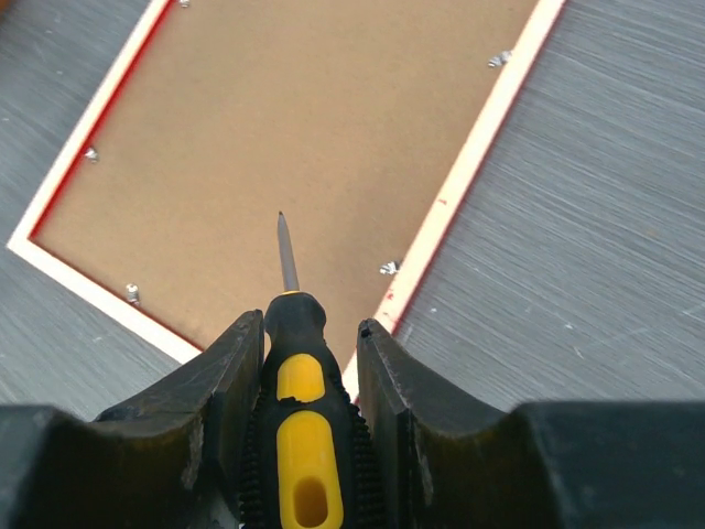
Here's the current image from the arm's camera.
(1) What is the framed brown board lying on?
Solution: A streaky grey surface
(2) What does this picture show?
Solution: A black gripper holds a yellow and black screwdriver over a brown board with a pale frame, which lies on a streaky grey surface.
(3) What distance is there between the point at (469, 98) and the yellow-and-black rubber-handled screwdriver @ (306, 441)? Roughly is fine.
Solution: Roughly 316 mm.
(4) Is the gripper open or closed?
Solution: Closed around a handle
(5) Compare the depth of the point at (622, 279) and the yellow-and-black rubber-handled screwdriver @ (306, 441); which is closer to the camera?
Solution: The yellow-and-black rubber-handled screwdriver @ (306, 441).
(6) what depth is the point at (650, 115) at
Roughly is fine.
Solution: Roughly 340 mm.
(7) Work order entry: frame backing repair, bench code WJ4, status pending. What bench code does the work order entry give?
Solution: WJ4
